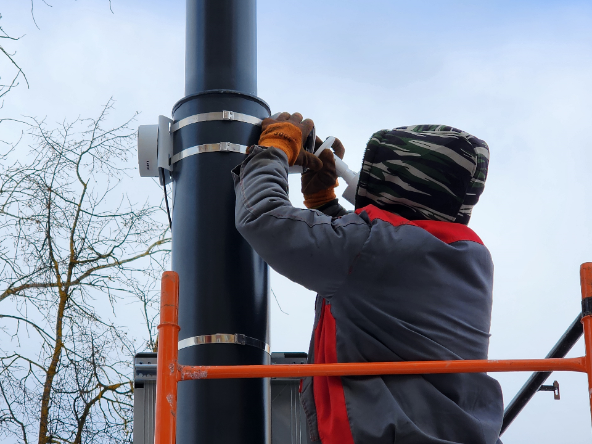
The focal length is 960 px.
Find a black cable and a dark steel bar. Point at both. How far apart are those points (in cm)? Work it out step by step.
Black cable: at (166, 197), depth ≈ 226.3 cm
Dark steel bar: at (541, 375), depth ≈ 270.3 cm
Gap across the image ≈ 111.1 cm
Depth gap = 270.3 - 226.3 = 44.0 cm
Total distance = √(gap across the image² + depth gap²) = √(111.1² + 44.0²) = 119.5 cm
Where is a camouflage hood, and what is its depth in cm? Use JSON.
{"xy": [423, 172], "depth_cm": 204.0}
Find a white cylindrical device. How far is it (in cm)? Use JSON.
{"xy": [342, 172], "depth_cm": 237.0}
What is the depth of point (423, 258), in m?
1.979
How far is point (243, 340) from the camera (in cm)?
209.9
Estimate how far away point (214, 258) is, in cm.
212.9
